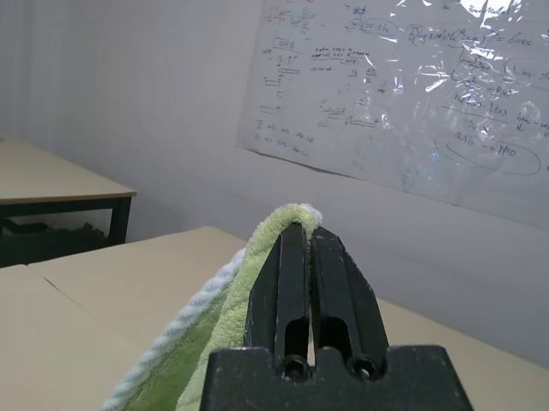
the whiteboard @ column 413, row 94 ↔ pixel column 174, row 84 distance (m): 1.03
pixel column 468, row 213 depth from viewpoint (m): 1.06
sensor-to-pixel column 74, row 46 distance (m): 1.84
